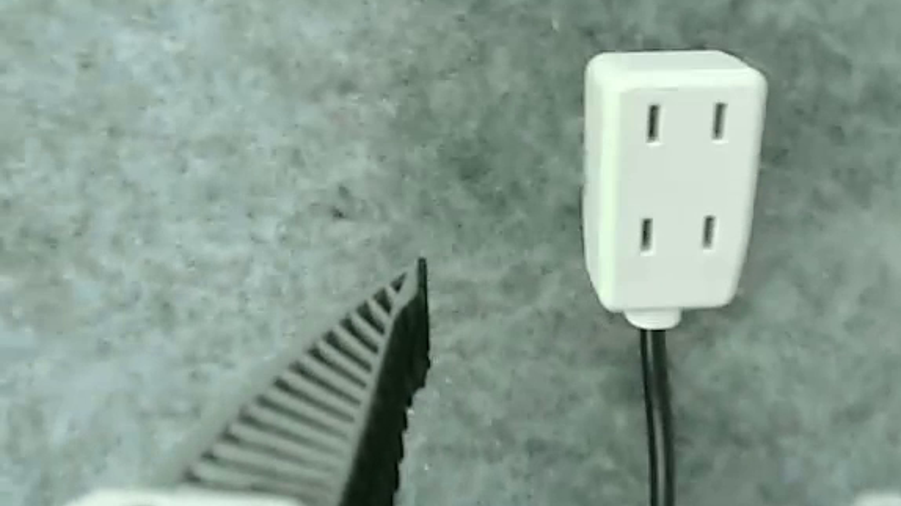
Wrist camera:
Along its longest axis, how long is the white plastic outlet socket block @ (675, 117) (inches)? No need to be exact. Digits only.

2

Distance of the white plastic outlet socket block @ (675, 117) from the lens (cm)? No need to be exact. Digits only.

12

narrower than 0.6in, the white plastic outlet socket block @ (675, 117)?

no

